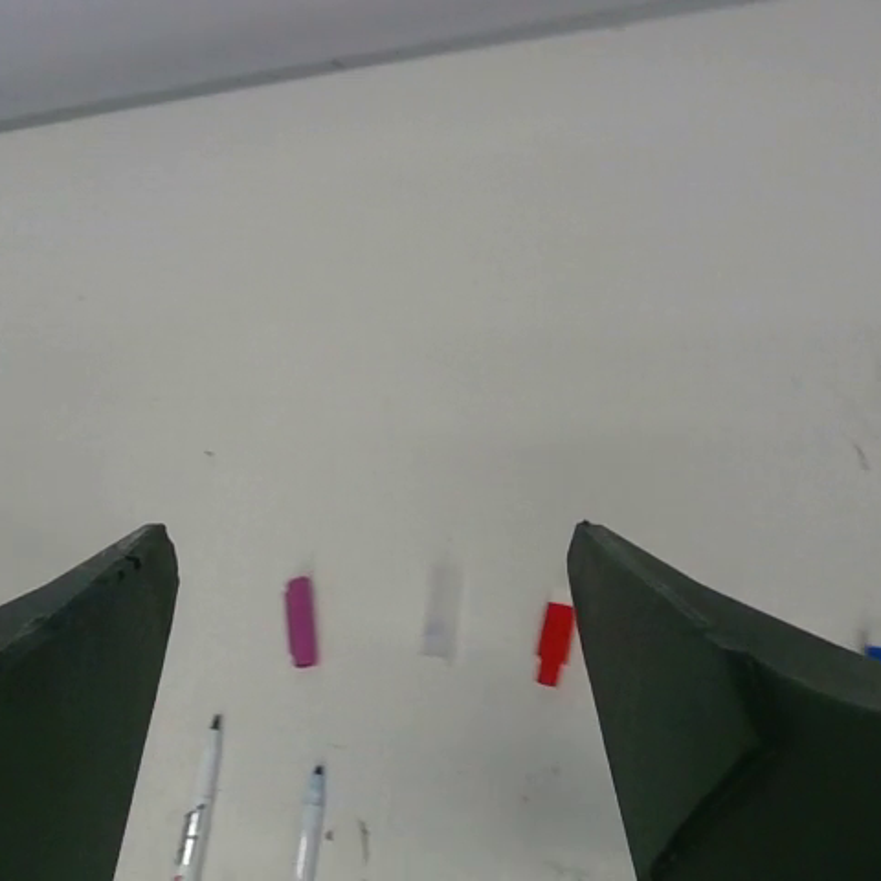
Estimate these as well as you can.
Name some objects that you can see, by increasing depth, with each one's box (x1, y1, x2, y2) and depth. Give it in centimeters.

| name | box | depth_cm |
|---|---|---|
| red object | [536, 602, 574, 686] | 33.6 |
| white pen | [294, 765, 325, 881] | 34.5 |
| clear plastic object | [422, 562, 464, 661] | 37.0 |
| purple object | [284, 576, 318, 668] | 37.8 |

